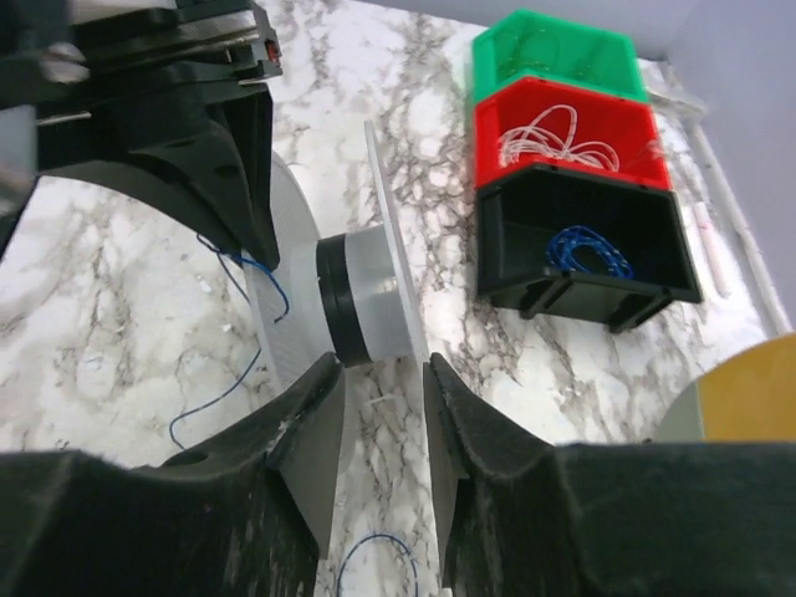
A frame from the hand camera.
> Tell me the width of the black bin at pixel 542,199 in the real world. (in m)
0.131 meters
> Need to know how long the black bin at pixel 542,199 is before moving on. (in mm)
185 millimeters
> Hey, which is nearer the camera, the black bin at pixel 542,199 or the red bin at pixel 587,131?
the black bin
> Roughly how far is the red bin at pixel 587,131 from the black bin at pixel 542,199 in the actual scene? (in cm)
13.6 centimeters
